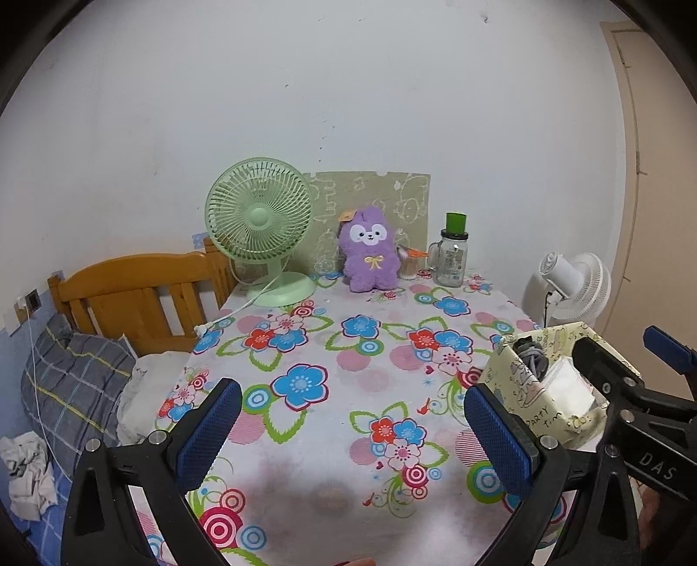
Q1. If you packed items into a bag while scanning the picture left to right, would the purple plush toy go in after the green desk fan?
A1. yes

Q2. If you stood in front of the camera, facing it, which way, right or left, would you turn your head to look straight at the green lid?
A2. left

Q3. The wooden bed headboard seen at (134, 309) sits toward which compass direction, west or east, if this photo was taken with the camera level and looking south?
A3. east

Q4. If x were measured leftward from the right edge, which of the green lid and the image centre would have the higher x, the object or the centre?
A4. the centre

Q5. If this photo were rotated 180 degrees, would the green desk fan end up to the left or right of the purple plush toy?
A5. right

